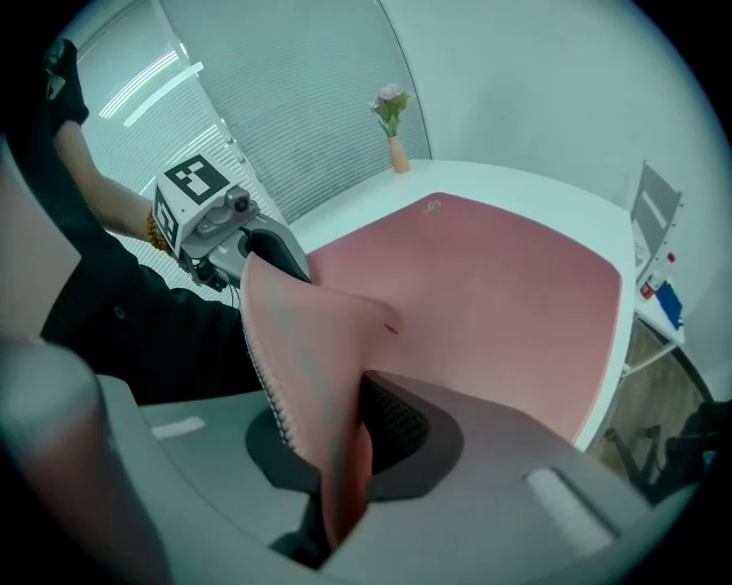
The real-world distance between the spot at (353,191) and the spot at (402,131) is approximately 63.6 cm.
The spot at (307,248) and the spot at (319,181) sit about 55.9 cm from each other.
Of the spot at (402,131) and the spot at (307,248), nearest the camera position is the spot at (307,248).
